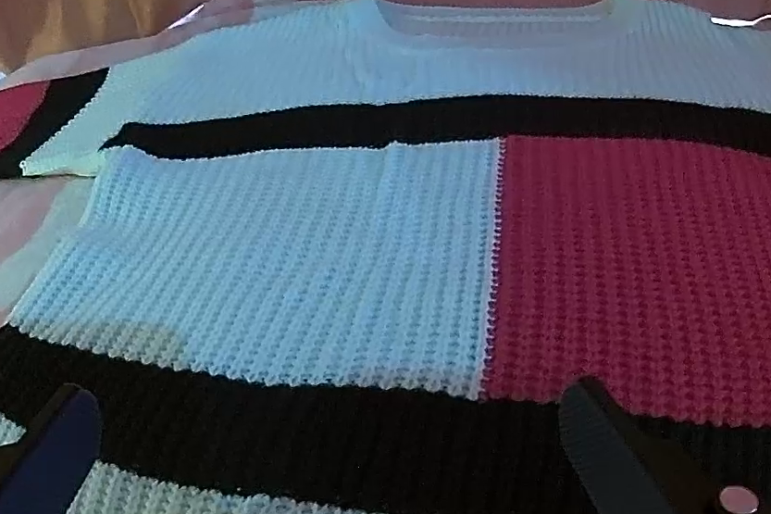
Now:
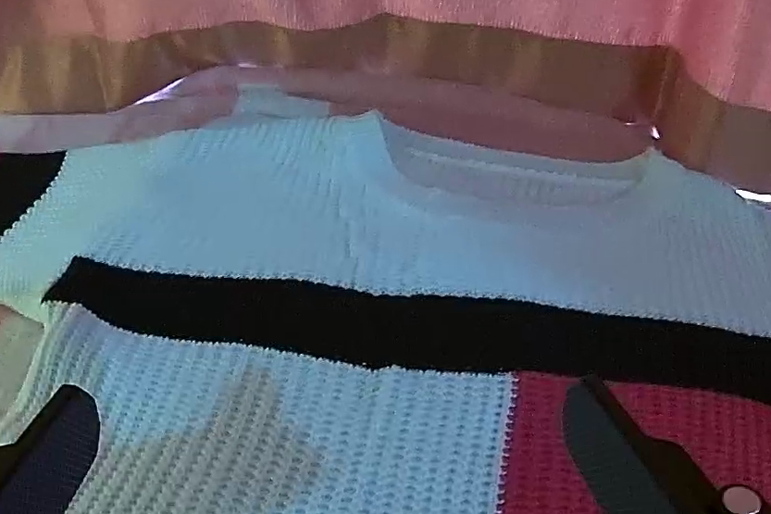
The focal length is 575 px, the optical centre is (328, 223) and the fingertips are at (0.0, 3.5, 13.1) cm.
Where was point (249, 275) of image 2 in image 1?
[273, 109]
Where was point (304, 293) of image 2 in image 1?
[320, 112]
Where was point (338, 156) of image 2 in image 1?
[342, 25]
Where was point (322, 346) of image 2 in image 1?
[337, 141]
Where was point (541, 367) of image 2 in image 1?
[528, 133]
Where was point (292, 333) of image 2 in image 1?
[311, 137]
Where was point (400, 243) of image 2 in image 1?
[399, 70]
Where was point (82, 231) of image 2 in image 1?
[130, 107]
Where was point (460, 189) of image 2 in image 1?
[449, 33]
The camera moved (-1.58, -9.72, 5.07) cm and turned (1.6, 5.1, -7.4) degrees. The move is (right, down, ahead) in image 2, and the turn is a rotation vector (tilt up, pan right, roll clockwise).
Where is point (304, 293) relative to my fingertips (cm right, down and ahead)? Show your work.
Match in image 1: (320, 112)
Lens distortion: small
Corrected for the turn = (320, 112) rotated by (-1.6, -5.1, 7.4) degrees = (282, 125)
Parallax in y = 125 − 293 = -168 px
Pixels from centre = 125 − 223 = -98 px
Depth = (focal length × move down − pixels from centre × move ahead) / parallax = (575 × (-9.72) − (-98) × 5.07) / (-168) = (-5589 − (-496.86)) / (-168) = -5092.14 / (-168) = 30.3 cm
Right of the camera = (x − centre x) × depth / focal length = (304 − 328) × 30.3 / 575 = -1.3 cm
Down from the camera = (y − centre y) × depth / focal length = (293 − 223) × 30.3 / 575 = 3.7 cm
From the fingertips = (right, down, depth) − fingertips = (-1.3, 3.7, 30.3) − (0.0, 3.5, 13.1) = (-1.3, 0.2, 17.2) cm
Is that point where the fingertips would close? no
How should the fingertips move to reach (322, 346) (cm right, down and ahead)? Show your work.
Match in image 1: (337, 141)
Lens distortion: small
Corrected for the turn = (337, 141) rotated by (-1.6, -5.1, 7.4) degrees = (295, 156)
Parallax in y = 156 − 346 = -190 px
Pixels from centre = 156 − 223 = -67 px
Depth = (focal length × move down − pixels from centre × move ahead) / parallax = (575 × (-9.72) − (-67) × 5.07) / (-190) = (-5589 − (-339.69)) / (-190) = -5249.31 / (-190) = 27.6 cm
Right of the camera = (x − centre x) × depth / focal length = (322 − 328) × 27.6 / 575 = -0.3 cm
Down from the camera = (y − centre y) × depth / focal length = (346 − 223) × 27.6 / 575 = 5.9 cm
From the fingertips = (right, down, depth) − fingertips = (-0.3, 5.9, 27.6) − (0.0, 3.5, 13.1) = (-0.3, 2.4, 14.5) cm
Is that point where the fingertips would close? no
